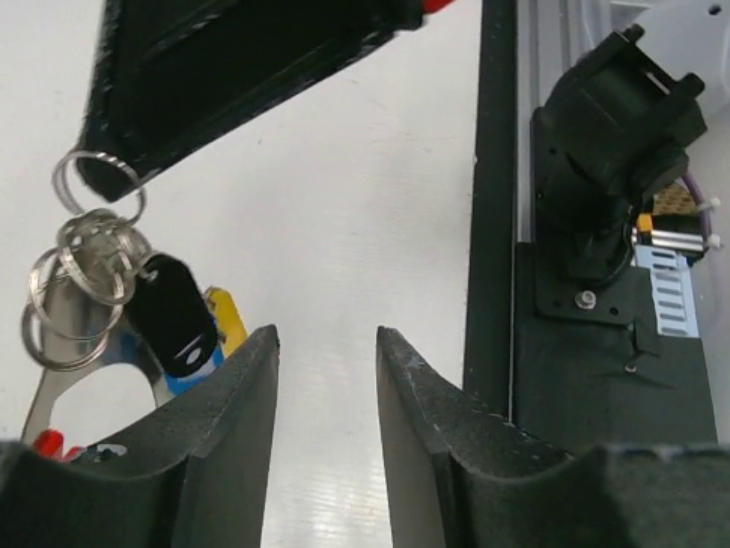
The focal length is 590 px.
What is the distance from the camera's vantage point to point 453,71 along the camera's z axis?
0.543 m

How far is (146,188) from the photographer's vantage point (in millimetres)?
470

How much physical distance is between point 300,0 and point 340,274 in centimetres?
31.8

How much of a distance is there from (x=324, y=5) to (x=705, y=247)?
42.9 cm

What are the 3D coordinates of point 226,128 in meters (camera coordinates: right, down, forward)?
(-0.034, -0.035, 0.141)

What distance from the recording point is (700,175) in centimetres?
49.8

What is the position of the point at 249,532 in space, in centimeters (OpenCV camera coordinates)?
(-2.3, 5.0, 11.4)

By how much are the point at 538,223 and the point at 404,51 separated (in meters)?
0.215

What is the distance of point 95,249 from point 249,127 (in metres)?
0.378

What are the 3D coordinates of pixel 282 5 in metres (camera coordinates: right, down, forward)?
(-0.019, -0.060, 0.130)

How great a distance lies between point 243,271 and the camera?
0.439 metres

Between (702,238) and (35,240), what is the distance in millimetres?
515

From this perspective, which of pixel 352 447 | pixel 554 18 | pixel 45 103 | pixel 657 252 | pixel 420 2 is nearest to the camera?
pixel 420 2

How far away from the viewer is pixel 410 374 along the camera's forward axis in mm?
112

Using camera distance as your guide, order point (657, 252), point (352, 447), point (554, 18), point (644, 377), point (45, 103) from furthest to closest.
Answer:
point (554, 18) > point (45, 103) > point (657, 252) > point (644, 377) > point (352, 447)

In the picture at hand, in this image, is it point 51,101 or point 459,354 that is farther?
point 51,101

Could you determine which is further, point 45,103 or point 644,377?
point 45,103

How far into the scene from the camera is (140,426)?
0.084 m

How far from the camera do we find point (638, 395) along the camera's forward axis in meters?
0.406

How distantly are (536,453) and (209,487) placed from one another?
43mm

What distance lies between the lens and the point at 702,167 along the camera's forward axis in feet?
1.646

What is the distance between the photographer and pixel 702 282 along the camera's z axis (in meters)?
0.451
